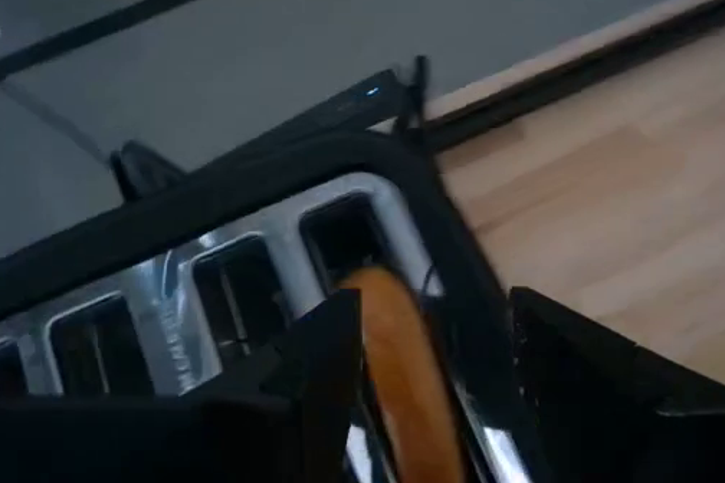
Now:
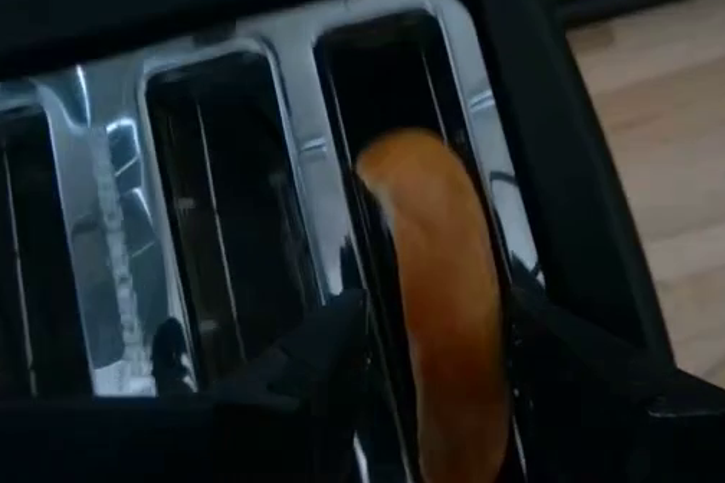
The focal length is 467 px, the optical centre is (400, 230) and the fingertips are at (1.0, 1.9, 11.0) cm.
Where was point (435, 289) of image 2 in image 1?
[395, 375]
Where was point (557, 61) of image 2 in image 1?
[441, 210]
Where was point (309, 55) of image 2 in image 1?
[293, 231]
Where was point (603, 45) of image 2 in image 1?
[517, 137]
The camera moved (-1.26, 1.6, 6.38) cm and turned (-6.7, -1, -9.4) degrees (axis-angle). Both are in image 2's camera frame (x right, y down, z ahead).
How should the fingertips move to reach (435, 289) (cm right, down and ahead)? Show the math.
In image 1: (395, 375)
Lens distortion: small
With the camera's turn undone = (395, 375) rotated by (6.7, 1, 9.4) degrees = (385, 315)
Parallax in x = 385 - 435 = -50 px
Pixels from centre = 385 - 400 = -15 px
Depth = (focal length * move right - pixels from centre * move ahead) / parallax = (467 * (-1.26) - (-15) * 6.38) / (-50) = (-588.42 - (-95.7)) / (-50) = -492.72 / (-50) = 9.9 cm
Right of the camera = (x - centre x) * depth / focal length = (435 - 400) * 9.9 / 467 = 0.7 cm
Down from the camera = (y - centre y) * depth / focal length = (289 - 230) * 9.9 / 467 = 1.3 cm
Offset = (right, down, depth) - fingertips = (0.7, 1.3, 9.9) - (1.0, 1.9, 11.0) = (-0.3, -0.6, -1.1) cm
Would the fingertips close on that exact spot? yes
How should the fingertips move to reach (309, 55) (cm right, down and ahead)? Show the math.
In image 1: (293, 231)
Lens distortion: small
With the camera's turn undone = (293, 231) rotated by (6.7, 1, 9.4) degrees = (306, 160)
Parallax in y = 160 - 55 = 105 px
Pixels from centre = 160 - 230 = -70 px
Depth = (focal length * move down - pixels from centre * move ahead) / parallax = (467 * 1.6 - (-70) * 6.38) / 105 = (747.2 - (-446.6)) / 105 = 1193.8 / 105 = 11.4 cm
Right of the camera = (x - centre x) * depth / focal length = (309 - 400) * 11.4 / 467 = -2.2 cm
Down from the camera = (y - centre y) * depth / focal length = (55 - 230) * 11.4 / 467 = -4.3 cm
Offset = (right, down, depth) - fingertips = (-2.2, -4.3, 11.4) - (1.0, 1.9, 11.0) = (-3.2, -6.2, 0.4) cm
Would the fingertips close on that exact spot? no
